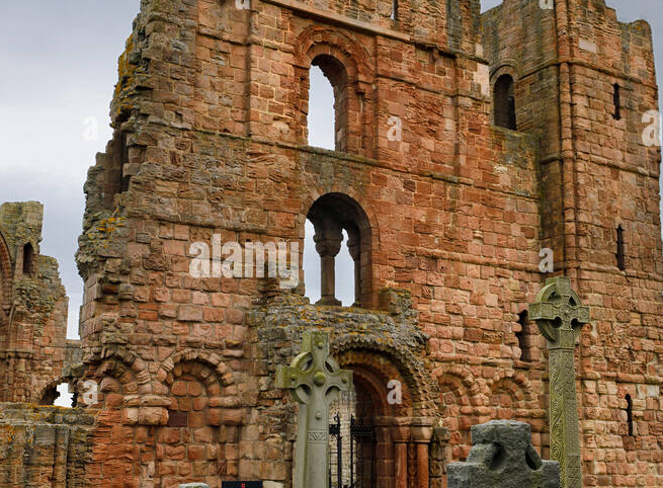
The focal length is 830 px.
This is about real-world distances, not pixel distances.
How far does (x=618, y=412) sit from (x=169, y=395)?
11.6 meters

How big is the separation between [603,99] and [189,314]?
1289 centimetres

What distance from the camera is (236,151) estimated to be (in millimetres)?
16113

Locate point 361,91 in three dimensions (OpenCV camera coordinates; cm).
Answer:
(62, -324, 1838)

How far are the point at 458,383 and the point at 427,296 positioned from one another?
6.68 feet

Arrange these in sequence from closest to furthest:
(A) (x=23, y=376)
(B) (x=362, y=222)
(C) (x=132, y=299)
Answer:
(C) (x=132, y=299)
(B) (x=362, y=222)
(A) (x=23, y=376)

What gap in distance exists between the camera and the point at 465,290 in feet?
61.8

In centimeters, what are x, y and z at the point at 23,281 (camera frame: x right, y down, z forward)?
(-891, 108, 2342)

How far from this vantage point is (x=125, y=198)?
14.7m

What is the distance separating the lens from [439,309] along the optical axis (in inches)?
718

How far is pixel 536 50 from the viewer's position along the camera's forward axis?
2230 centimetres

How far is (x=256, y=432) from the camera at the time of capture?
14.7 metres

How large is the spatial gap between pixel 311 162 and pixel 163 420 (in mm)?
6090

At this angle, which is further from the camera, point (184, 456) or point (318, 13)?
point (318, 13)

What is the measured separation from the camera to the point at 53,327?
26314 millimetres

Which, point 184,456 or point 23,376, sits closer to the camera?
point 184,456

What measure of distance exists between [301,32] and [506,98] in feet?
27.0

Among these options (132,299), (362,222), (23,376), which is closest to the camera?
(132,299)

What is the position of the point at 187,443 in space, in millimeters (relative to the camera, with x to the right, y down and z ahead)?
(-2538, 3539, 14394)

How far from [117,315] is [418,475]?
645 cm

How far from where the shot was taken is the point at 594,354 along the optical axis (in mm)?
20610

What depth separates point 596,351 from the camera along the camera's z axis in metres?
20.7

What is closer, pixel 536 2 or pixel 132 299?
pixel 132 299
